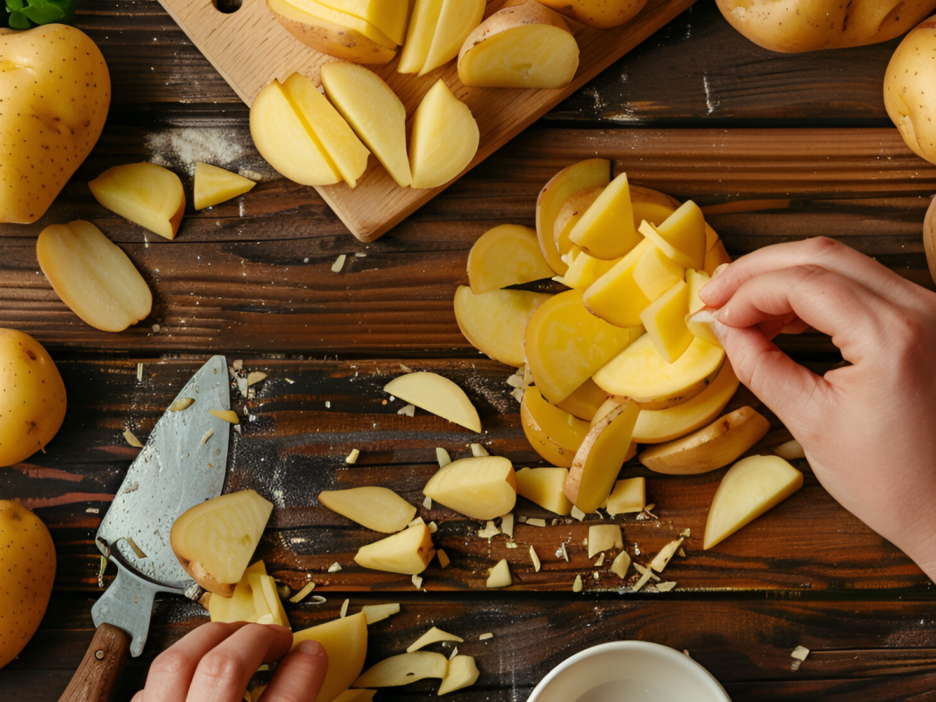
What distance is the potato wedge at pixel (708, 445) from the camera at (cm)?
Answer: 42.8 centimeters
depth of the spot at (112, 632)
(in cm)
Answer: 43.7 centimeters
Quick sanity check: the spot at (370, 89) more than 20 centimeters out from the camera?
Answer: yes
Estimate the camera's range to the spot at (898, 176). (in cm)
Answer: 44.9 centimeters
